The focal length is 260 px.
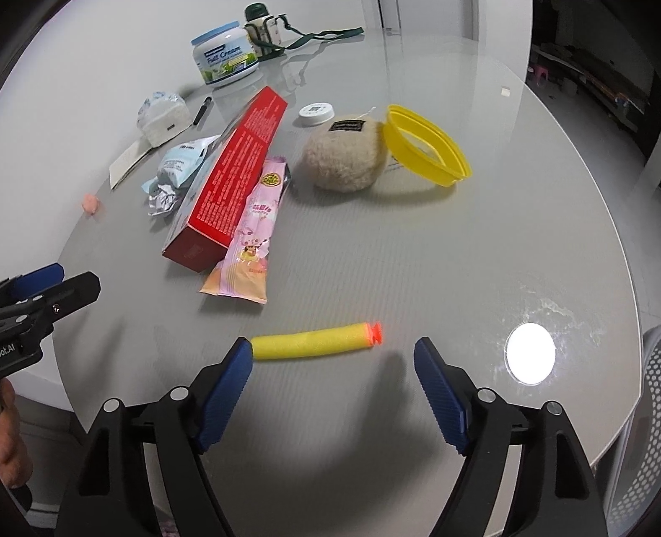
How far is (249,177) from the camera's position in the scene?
17.7 centimetres

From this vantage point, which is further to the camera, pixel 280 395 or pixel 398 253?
pixel 398 253

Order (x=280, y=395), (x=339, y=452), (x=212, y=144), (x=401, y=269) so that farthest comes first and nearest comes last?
1. (x=212, y=144)
2. (x=401, y=269)
3. (x=280, y=395)
4. (x=339, y=452)

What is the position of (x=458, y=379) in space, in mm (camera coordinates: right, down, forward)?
(46, 39, 78)

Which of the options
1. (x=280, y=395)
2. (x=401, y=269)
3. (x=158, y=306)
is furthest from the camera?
(x=158, y=306)

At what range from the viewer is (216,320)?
159 mm

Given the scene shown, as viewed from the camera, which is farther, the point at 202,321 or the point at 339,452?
the point at 202,321

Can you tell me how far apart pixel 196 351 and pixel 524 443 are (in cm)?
18.3

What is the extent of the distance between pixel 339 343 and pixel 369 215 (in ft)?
0.305

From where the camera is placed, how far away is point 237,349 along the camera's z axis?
0.100m

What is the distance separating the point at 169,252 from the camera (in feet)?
0.500

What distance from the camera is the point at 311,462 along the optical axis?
10.7 cm

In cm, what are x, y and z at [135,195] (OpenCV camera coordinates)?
(-28.6, -11.1, 28.8)

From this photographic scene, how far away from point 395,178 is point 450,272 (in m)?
0.090

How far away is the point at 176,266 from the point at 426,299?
0.193 meters

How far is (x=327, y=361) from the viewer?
0.133 m

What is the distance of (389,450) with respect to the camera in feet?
0.339

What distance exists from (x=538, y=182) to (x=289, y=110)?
0.993ft

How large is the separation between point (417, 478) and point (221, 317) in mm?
153

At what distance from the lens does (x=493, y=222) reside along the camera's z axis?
156 millimetres

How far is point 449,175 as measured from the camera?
0.154m

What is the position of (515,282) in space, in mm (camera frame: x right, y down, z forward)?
(116, 7, 132)
